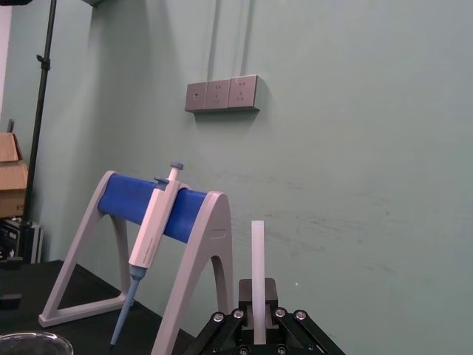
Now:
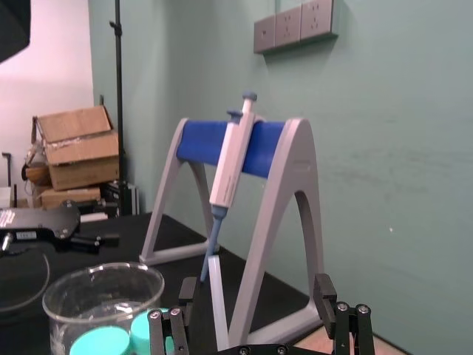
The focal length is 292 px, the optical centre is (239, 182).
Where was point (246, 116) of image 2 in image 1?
[172, 183]
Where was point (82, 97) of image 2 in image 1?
out of view
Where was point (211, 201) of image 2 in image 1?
[131, 262]
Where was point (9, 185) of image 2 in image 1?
out of view
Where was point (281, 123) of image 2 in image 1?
[203, 194]
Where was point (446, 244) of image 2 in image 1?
[338, 297]
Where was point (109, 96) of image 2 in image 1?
[21, 124]
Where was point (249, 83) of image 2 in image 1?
[178, 136]
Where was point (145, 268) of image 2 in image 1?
[54, 336]
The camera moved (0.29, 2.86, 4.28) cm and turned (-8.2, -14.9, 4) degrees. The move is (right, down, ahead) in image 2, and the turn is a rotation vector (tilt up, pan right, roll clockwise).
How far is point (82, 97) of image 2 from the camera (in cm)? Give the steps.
In image 1: out of view, so can't triangulate
Estimated depth: about 239.8 cm
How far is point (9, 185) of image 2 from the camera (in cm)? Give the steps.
In image 1: out of view, so can't triangulate
Estimated depth: about 219.8 cm
